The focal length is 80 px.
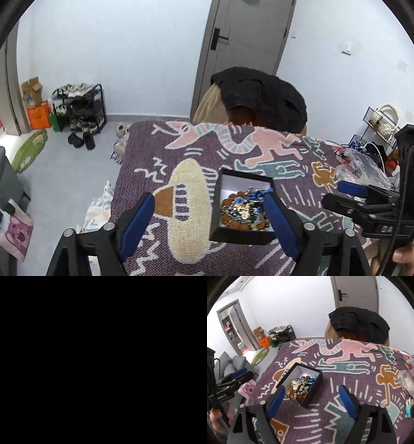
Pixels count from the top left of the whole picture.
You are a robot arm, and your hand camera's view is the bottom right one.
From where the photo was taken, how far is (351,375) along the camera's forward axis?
263mm

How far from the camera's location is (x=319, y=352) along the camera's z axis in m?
0.38

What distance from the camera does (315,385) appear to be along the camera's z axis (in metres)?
0.23

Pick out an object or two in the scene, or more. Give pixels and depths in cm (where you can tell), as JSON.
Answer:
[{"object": "patterned blanket", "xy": [349, 366], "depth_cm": 29.1}, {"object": "open black box", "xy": [315, 379]}]

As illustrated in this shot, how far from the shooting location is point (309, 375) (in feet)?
0.94

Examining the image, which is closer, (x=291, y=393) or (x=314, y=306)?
(x=291, y=393)

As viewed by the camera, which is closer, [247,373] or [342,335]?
[247,373]

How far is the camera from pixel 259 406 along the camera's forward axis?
65mm

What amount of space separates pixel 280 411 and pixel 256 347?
283.6cm

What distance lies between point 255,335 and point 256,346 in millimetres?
390

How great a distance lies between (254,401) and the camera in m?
0.25

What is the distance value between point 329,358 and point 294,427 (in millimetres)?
298

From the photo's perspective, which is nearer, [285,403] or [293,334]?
[285,403]

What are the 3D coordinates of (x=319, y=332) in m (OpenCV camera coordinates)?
(0.169, -0.732, 1.681)

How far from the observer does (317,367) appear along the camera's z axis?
1.051ft

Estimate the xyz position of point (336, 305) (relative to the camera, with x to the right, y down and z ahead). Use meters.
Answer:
(0.448, -1.095, 1.095)

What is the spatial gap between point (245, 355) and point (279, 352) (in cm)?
325.4

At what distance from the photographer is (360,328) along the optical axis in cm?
44.1
